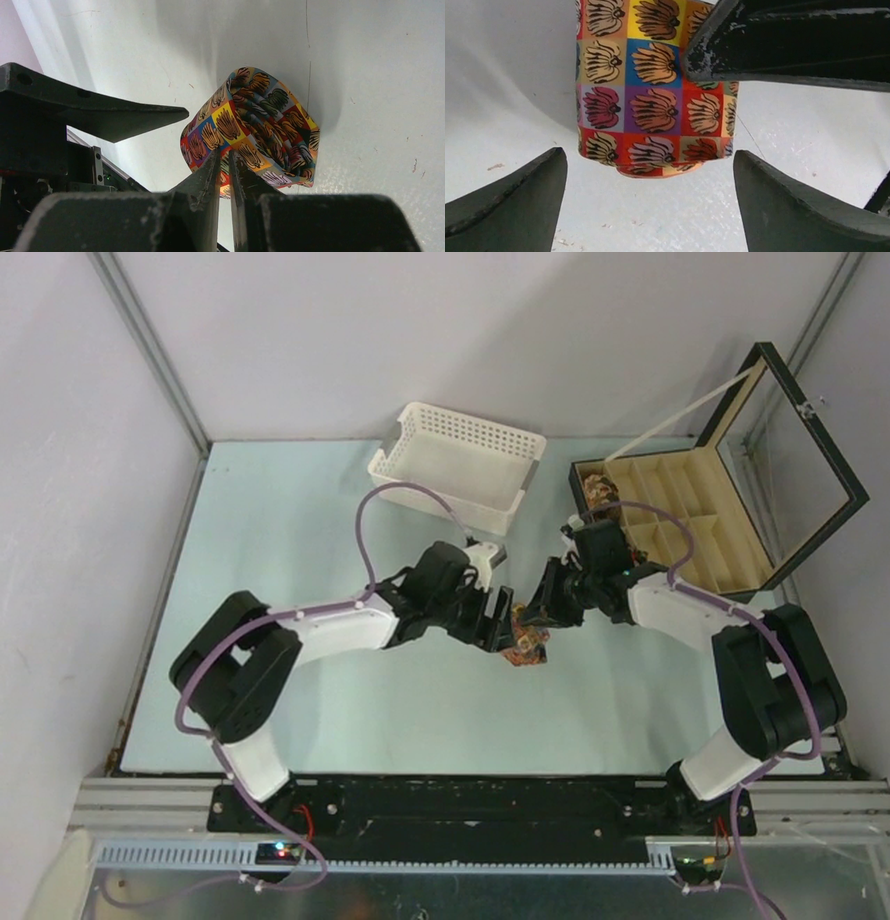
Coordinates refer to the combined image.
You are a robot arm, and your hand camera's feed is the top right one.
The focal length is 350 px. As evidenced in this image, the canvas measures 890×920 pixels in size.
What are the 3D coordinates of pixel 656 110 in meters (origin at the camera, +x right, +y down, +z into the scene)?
(-0.005, -0.006, 0.138)

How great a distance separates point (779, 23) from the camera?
4.32 inches

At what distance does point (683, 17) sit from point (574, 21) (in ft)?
0.22

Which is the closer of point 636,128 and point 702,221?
point 636,128

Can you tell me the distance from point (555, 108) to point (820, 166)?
210 millimetres

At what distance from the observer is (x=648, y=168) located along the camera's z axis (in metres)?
0.14

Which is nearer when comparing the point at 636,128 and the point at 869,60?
the point at 869,60

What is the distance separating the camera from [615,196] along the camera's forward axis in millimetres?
199

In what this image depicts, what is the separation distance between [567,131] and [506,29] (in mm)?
58

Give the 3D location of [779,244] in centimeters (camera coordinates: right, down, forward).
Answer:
(3.1, 3.3, 9.8)

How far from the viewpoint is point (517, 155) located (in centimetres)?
17.1

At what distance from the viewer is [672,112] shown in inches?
5.50

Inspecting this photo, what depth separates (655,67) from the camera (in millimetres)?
136

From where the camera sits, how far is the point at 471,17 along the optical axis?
0.15m

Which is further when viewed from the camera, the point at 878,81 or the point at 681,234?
the point at 681,234

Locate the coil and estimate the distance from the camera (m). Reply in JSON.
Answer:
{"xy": [650, 82], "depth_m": 0.137}

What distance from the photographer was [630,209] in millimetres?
205

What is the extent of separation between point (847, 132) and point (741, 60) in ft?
0.68
